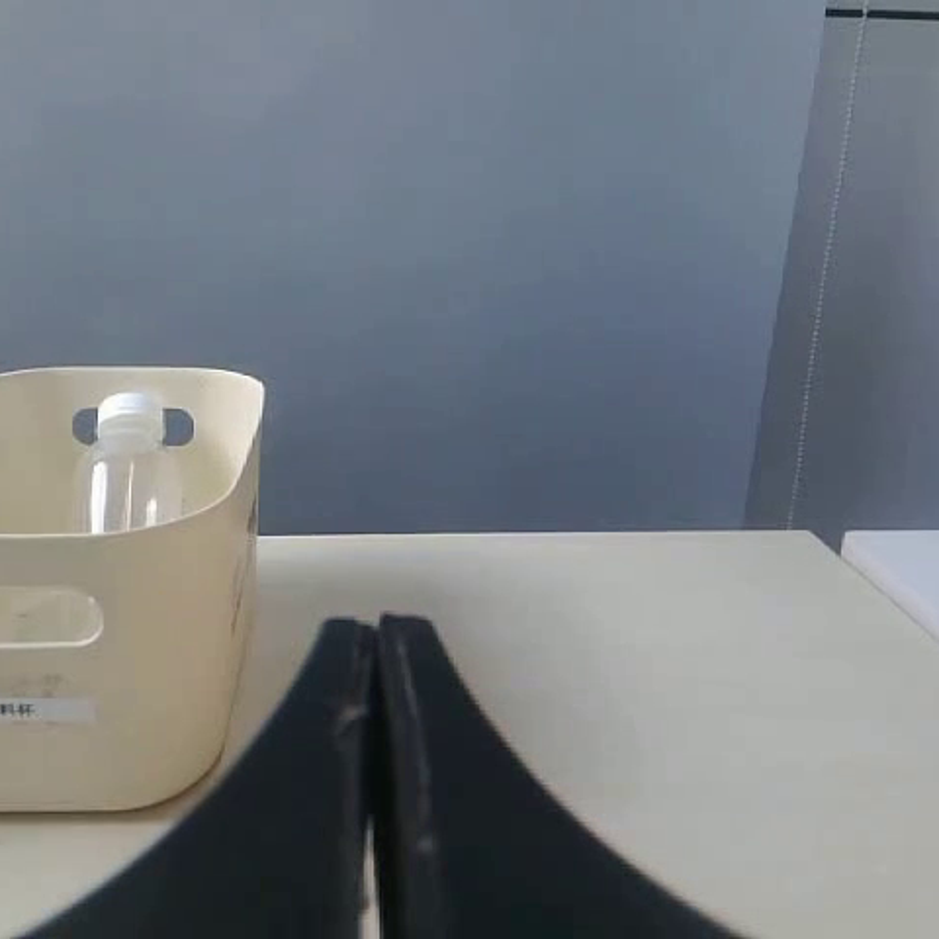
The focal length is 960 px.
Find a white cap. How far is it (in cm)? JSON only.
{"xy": [126, 411], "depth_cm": 59.2}
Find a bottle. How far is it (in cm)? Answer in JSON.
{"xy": [126, 490], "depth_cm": 61.4}
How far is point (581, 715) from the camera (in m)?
0.513
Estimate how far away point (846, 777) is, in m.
0.470
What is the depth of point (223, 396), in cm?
59.9
